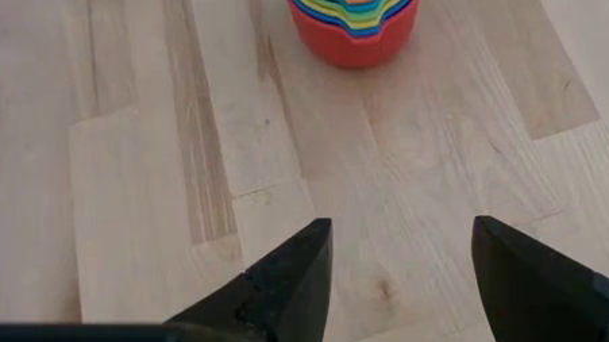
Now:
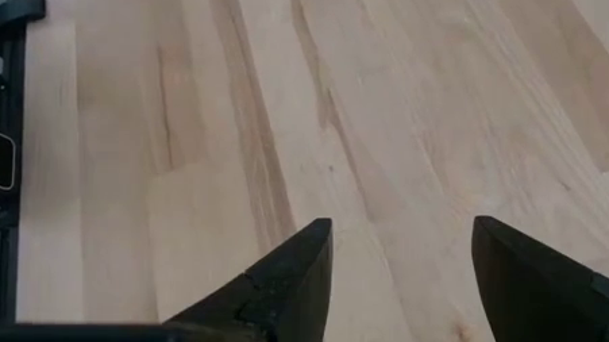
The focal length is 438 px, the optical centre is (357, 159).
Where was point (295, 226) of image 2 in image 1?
[226, 179]
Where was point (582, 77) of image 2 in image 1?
[523, 44]
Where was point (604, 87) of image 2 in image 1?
[543, 55]
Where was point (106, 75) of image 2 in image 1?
[25, 8]
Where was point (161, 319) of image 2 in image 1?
[80, 269]
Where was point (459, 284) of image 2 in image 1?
[387, 242]
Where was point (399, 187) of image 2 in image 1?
[334, 144]
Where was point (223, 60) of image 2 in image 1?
[158, 1]
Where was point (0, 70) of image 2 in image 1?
out of view
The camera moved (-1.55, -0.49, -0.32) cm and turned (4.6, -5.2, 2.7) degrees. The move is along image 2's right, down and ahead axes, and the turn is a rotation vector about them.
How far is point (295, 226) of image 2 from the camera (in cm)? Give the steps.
In image 1: (226, 179)
Lens distortion: small
Without the rotation = (226, 179) rotated by (-4.6, 5.2, -2.7) degrees = (269, 219)
Disparity in x = 269 - 295 = -26 px
Pixels from centre = 269 - 357 = -88 px
Depth = (focal length * move right - pixels from centre * move ahead) / disparity = (438 * (-1.55) - (-88) * (-0.32)) / (-26) = (-678.9 - 28.16) / (-26) = -707.06 / (-26) = 27.2 cm
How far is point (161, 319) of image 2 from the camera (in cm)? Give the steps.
In image 1: (80, 269)
Lens distortion: small
Without the rotation = (80, 269) rotated by (-4.6, 5.2, -2.7) degrees = (133, 312)
Disparity in x = 133 - 161 = -28 px
Pixels from centre = 133 - 357 = -224 px
Depth = (focal length * move right - pixels from centre * move ahead) / disparity = (438 * (-1.55) - (-224) * (-0.32)) / (-28) = (-678.9 - 71.68) / (-28) = -750.58 / (-28) = 26.8 cm
